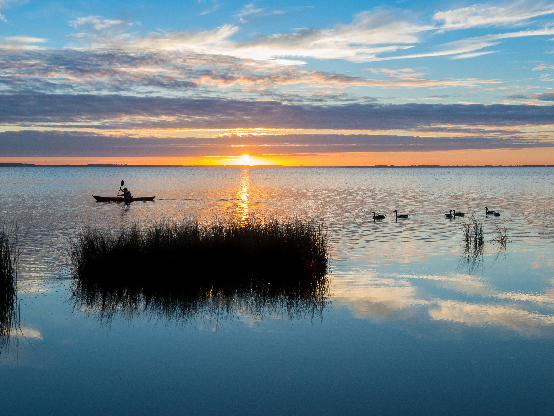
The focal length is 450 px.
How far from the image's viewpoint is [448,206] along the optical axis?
3785cm

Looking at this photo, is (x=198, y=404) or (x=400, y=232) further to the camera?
(x=400, y=232)

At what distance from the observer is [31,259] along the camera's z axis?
552 inches

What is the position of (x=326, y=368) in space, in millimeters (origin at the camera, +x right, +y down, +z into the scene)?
(678, 2178, 6095)

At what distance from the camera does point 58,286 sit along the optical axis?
34.7 ft

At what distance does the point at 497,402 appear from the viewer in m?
5.22

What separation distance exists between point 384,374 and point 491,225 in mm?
21172

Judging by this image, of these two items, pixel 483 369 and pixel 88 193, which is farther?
pixel 88 193

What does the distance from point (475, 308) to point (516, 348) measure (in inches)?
79.6

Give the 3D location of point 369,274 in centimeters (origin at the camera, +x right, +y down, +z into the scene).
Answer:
(249, 178, 1201)

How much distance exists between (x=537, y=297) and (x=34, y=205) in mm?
37403

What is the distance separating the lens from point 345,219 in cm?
2714

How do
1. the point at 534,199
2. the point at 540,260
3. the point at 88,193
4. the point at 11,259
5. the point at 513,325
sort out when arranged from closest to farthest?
the point at 513,325 → the point at 11,259 → the point at 540,260 → the point at 534,199 → the point at 88,193

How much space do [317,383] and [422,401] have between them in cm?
127

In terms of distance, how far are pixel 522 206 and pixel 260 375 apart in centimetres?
3719

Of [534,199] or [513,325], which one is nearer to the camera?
[513,325]

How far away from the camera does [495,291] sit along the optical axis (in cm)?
1006

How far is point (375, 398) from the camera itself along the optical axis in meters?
5.32

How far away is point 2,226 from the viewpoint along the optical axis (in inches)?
876

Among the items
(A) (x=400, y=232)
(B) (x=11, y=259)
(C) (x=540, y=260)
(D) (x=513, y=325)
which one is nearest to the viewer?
(D) (x=513, y=325)

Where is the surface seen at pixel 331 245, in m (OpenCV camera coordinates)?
(2.11, 1.45, 17.45)

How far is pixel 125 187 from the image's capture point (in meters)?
42.3

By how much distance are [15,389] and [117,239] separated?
6798 mm
